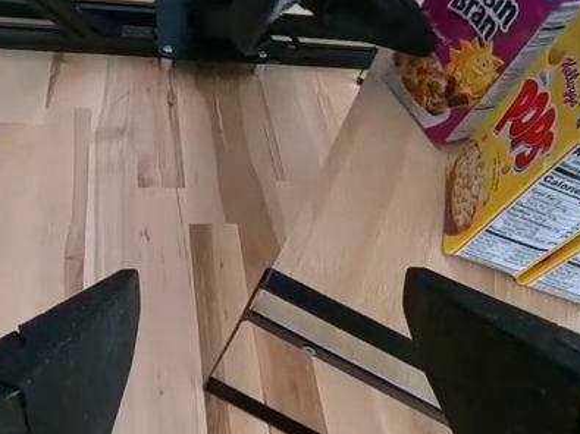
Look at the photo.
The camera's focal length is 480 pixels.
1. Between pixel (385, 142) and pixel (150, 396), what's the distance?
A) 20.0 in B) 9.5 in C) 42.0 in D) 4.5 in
B)
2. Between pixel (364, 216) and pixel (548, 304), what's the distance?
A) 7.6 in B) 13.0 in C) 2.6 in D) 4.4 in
D)
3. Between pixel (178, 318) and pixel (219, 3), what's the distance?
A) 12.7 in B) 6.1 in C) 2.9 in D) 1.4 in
A)
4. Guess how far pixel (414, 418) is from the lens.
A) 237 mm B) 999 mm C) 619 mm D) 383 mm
D)
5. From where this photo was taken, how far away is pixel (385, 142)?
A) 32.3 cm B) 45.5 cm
A)
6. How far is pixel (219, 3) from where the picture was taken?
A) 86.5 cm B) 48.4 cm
B)
